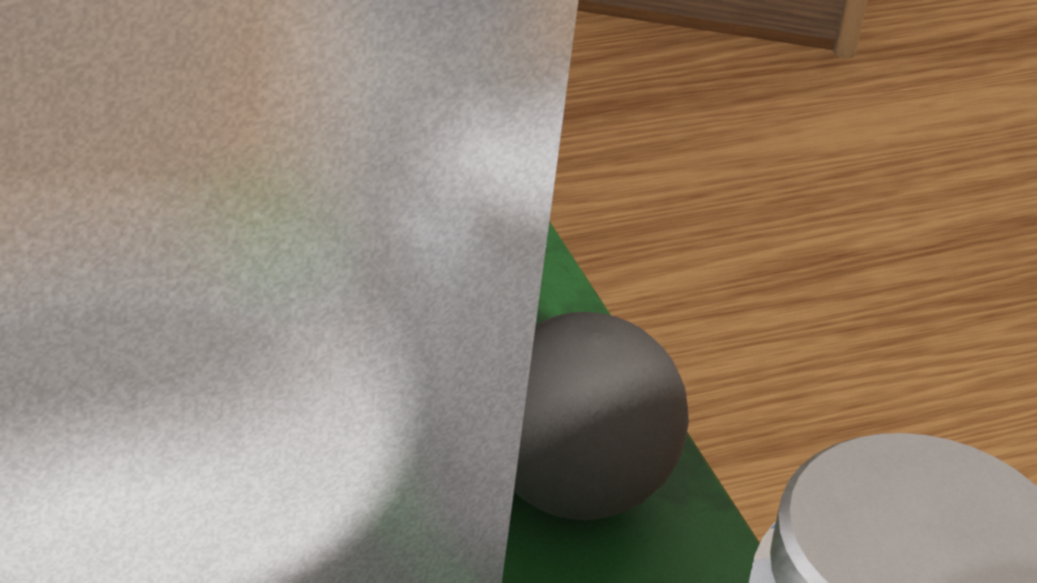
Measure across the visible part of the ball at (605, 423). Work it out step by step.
Physical span ≈ 5.2 cm
Edge pixels: (593, 519), (619, 318)
Apparent span = √((619 - 593)² + (519 - 318)²) = 203 px
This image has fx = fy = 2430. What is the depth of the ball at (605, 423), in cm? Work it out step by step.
Depth = focal length × physical span / apparent span = 2430 × 5.2 / 203 = 62.2 cm
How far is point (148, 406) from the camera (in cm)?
46.4
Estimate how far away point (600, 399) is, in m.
0.615
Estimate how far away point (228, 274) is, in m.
0.454
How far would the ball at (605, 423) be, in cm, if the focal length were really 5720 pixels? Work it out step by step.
Depth = focal length × physical span / apparent span = 5720 × 5.2 / 203 = 146.5 cm
